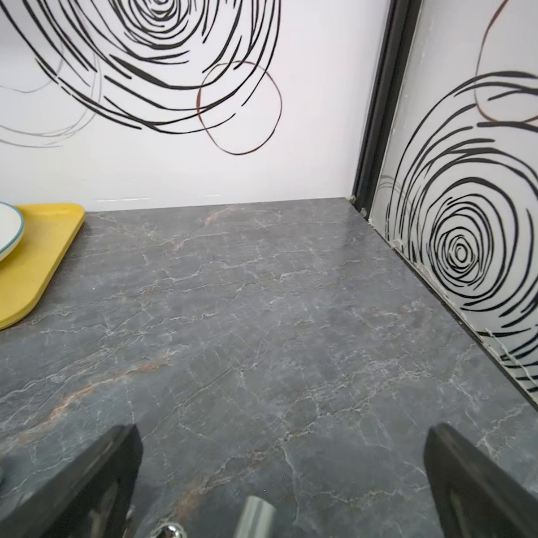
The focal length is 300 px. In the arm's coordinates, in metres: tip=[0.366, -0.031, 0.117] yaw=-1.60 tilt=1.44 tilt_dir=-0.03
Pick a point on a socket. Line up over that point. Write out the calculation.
Socket: at (253, 516)
Where the gripper would land: below the image
Error right in the image ~ -0.015 m
Error up in the image ~ 0.011 m
Image right, in the arm's axes = (cos(yaw), sin(yaw)) = (cos(-1.60), sin(-1.60)) = (-0.029, -1.000)
Image up, in the arm's axes = (-sin(yaw), cos(yaw)) = (1.000, -0.029)
Move = error right * image right + error up * image up = -0.015 * (-0.029, -1.000) + 0.011 * (1.000, -0.029) = (0.011, 0.015) m
Goal = tip + move = (0.366, -0.031) + (0.011, 0.015) = (0.377, -0.016) m
Distance to move = sqrt(0.011**2 + 0.015**2) = 0.019 m
Already lined up (within 0.02 m)? 0.019 < 0.02, so yes
